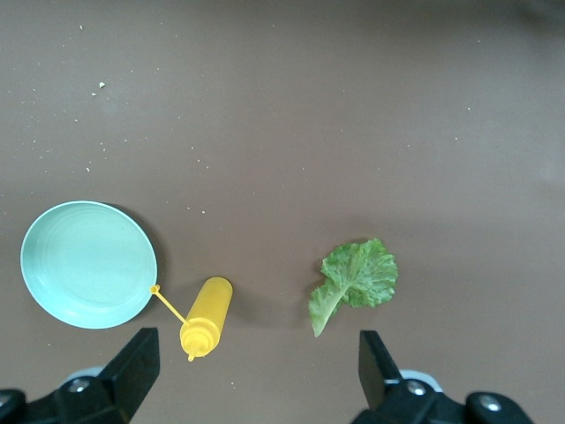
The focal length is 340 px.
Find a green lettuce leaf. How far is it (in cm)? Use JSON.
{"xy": [355, 278], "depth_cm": 52.1}
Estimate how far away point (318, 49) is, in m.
0.48
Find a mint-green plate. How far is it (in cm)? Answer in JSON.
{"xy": [88, 262], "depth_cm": 52.1}
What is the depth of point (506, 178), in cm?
51.8
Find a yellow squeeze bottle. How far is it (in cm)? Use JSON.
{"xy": [206, 316], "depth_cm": 40.9}
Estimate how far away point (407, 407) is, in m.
0.10
